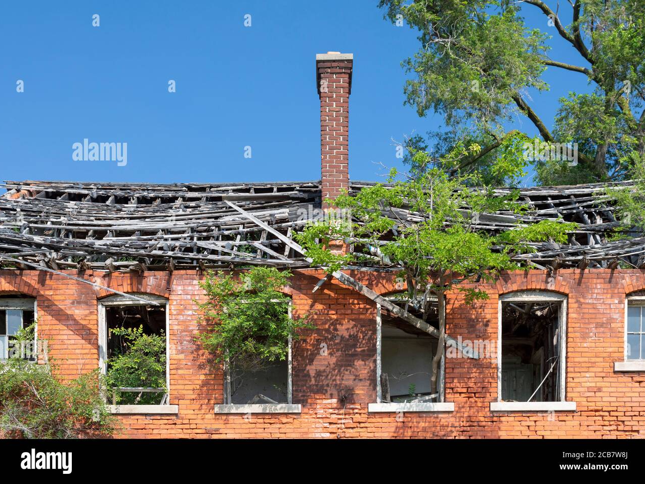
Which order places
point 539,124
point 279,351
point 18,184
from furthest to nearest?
point 539,124, point 18,184, point 279,351

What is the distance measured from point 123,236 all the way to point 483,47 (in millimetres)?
13479

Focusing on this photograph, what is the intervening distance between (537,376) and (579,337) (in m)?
4.02

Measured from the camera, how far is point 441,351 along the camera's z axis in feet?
36.5

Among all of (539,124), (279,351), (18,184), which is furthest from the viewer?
(539,124)

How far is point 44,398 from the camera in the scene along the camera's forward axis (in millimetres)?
10629

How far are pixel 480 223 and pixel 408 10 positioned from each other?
37.9 feet

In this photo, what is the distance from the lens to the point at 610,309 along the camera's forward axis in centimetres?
1135

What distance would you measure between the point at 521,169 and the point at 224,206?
19.3ft

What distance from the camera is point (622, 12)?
22.0 m

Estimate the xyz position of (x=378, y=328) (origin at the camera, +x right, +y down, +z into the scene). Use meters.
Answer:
(0.96, 1.48, 11.43)

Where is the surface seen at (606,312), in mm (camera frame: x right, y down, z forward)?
(4815, 1197, 11354)

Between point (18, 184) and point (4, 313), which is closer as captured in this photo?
point (4, 313)

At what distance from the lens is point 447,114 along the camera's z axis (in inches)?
828

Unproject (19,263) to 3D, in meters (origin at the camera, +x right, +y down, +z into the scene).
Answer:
(-5.21, 0.36, 11.53)

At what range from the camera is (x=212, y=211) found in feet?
43.5

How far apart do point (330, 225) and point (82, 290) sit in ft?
14.6

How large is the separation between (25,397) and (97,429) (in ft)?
4.11

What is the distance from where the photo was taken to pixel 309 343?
11.4m

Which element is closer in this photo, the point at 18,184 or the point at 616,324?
the point at 616,324

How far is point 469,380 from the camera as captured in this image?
11.3 metres

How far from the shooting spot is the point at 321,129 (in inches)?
487

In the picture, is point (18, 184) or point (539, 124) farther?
point (539, 124)
